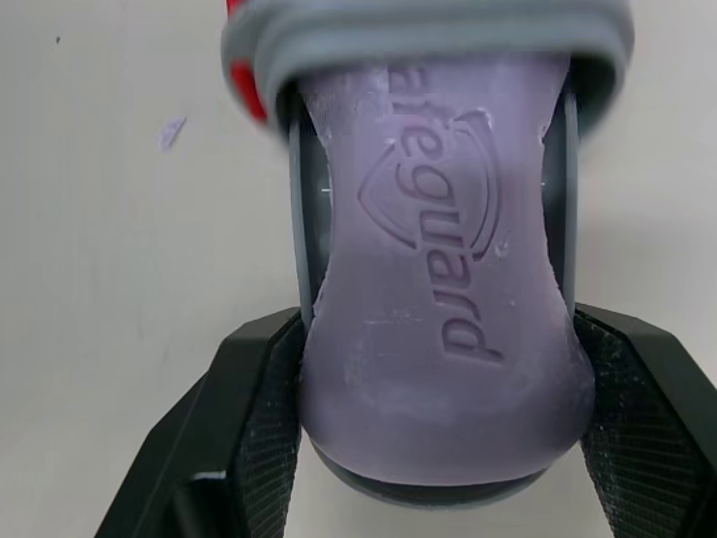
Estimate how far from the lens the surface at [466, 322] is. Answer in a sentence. The z-distance from the camera to the surface at [466, 322] is 7.2 cm.
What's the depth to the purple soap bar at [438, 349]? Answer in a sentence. The z-distance from the camera to the purple soap bar at [438, 349] is 7.2 cm.
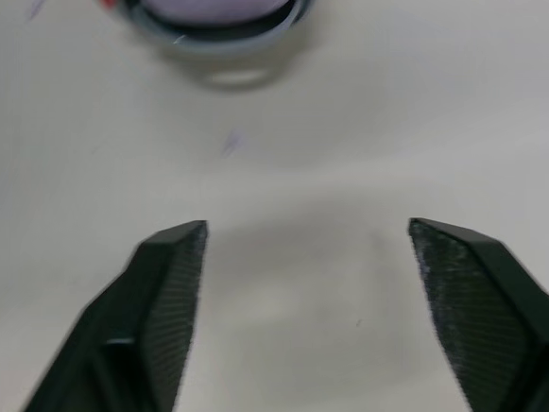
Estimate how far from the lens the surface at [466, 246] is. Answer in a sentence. The z-distance from the camera to the surface at [466, 246] is 7.6 cm.
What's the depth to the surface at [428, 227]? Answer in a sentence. The z-distance from the camera to the surface at [428, 227] is 9.2 cm.
